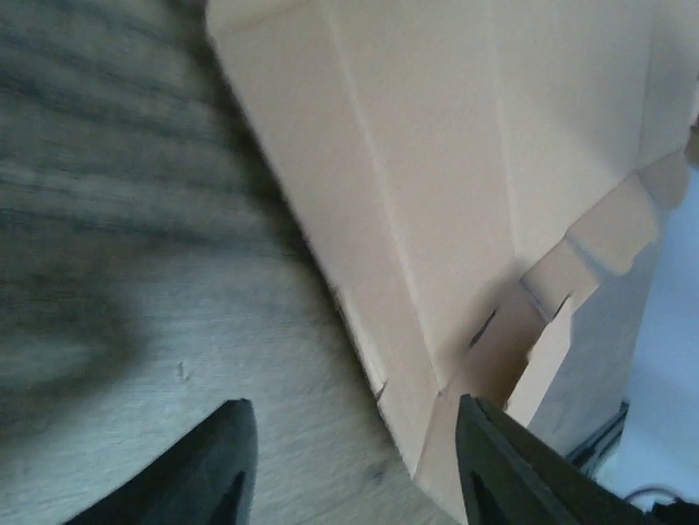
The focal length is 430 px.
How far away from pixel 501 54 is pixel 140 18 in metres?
0.164

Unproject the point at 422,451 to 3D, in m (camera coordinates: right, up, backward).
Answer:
(0.033, -0.090, -0.208)

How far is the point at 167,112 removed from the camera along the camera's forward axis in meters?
0.097

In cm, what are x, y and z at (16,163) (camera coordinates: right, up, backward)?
(-6.4, 1.9, -8.0)

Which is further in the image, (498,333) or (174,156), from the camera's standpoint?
(498,333)

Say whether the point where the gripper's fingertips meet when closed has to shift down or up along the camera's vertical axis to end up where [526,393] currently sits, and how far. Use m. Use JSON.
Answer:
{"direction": "down", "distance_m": 0.030}

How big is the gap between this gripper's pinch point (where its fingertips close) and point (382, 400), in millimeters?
84

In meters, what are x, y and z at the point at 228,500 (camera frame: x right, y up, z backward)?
(-0.025, -0.047, -0.086)

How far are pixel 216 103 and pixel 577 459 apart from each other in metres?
0.538

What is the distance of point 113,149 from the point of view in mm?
91

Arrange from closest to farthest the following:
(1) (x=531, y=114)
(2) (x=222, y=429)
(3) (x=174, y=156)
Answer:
(2) (x=222, y=429)
(3) (x=174, y=156)
(1) (x=531, y=114)

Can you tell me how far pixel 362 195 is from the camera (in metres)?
0.149

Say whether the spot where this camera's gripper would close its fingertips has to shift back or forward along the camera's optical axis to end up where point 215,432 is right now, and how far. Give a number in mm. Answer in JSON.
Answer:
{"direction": "back", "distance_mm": 17}

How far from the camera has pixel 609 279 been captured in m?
0.424

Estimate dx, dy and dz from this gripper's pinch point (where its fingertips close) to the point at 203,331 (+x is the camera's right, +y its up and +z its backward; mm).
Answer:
(-41, 17, -19)

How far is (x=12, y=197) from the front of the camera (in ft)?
0.263

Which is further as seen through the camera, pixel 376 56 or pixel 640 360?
pixel 640 360

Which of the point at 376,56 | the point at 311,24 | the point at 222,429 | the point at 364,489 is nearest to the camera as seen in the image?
the point at 222,429

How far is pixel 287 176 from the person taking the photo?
0.125m

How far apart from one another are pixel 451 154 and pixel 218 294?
118 mm

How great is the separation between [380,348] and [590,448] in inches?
19.03

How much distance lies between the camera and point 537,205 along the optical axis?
0.261 metres

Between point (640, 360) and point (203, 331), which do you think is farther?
point (640, 360)

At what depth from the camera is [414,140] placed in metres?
0.164

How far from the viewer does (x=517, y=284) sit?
0.261m

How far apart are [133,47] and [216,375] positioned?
83 millimetres
